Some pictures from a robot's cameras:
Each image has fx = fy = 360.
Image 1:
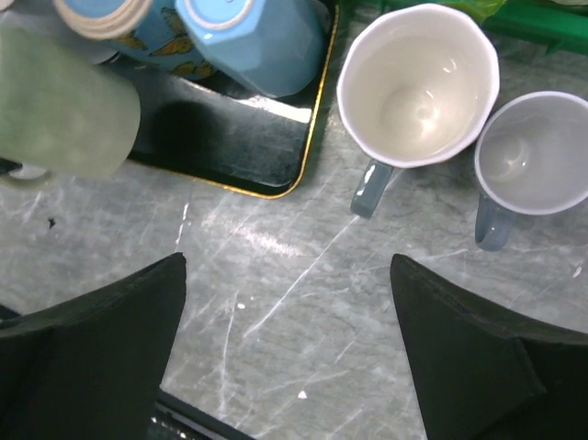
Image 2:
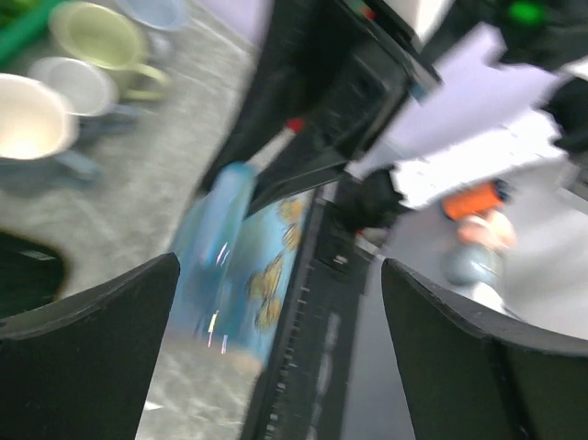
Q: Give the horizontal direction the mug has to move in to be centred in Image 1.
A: left
